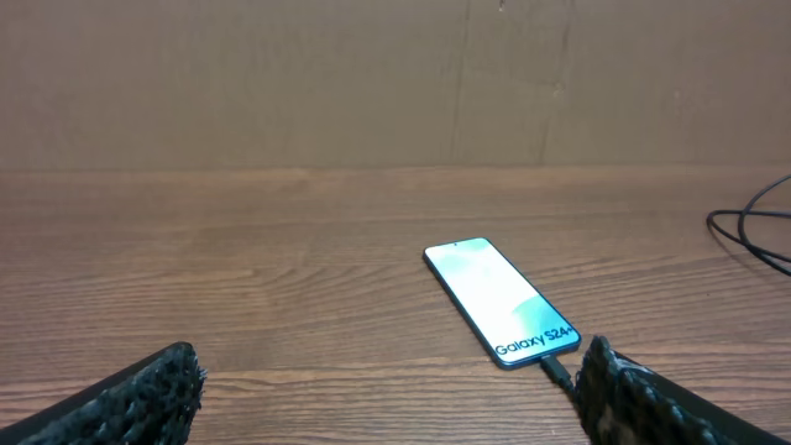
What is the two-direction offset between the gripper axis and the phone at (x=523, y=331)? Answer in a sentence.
Move 10.1 cm to the right and 14.4 cm down.
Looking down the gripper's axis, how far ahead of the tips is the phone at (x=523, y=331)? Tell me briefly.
17.7 cm ahead.
